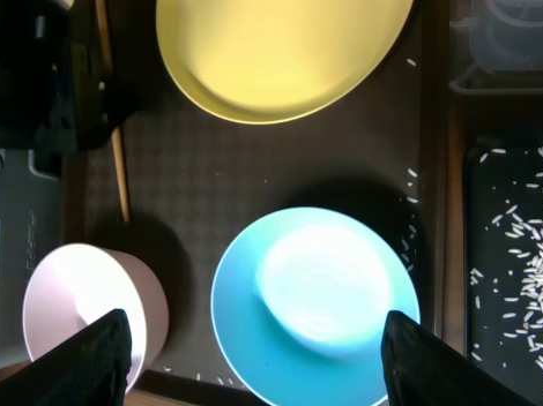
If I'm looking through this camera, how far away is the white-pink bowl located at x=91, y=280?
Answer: The white-pink bowl located at x=91, y=280 sits about 312 mm away.
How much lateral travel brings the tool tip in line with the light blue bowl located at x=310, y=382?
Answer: 37 mm to the right, roughly.
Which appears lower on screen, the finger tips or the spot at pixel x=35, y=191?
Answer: The finger tips are lower in the shot.
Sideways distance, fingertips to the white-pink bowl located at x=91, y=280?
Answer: 135 mm to the left or so.
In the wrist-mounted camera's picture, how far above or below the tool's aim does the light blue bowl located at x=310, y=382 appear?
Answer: A correction of 130 mm down.
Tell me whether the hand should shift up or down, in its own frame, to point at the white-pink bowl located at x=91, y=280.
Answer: For pointing at the white-pink bowl located at x=91, y=280, the required vertical shift in the gripper frame is down.
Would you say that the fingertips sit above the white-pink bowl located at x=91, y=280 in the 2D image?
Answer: No.
